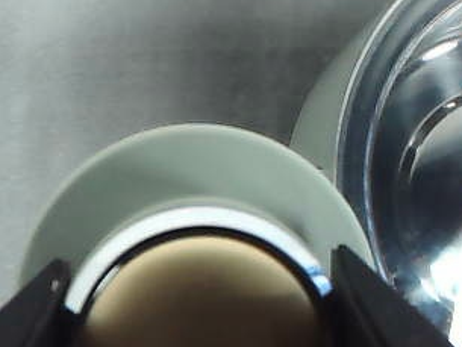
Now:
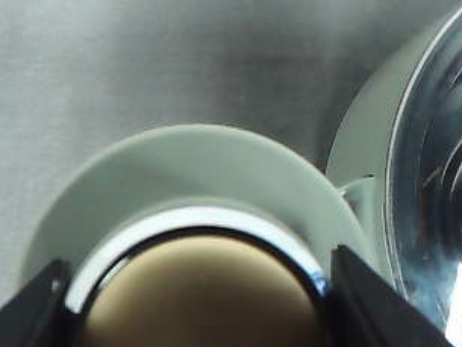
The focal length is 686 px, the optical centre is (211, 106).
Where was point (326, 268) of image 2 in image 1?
on the gripper
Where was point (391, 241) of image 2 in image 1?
hidden
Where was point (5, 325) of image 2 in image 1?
on the gripper
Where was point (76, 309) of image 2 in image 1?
on the gripper
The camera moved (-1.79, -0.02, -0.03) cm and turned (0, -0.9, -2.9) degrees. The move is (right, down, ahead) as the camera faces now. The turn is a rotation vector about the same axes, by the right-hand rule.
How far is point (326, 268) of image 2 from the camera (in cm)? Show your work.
In image 1: it moves with the camera, so can't triangulate
Depth by eye ≈ 11.8 cm
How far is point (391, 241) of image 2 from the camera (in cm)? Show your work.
In image 1: hidden, so can't triangulate
Depth by eye ≈ 26.8 cm
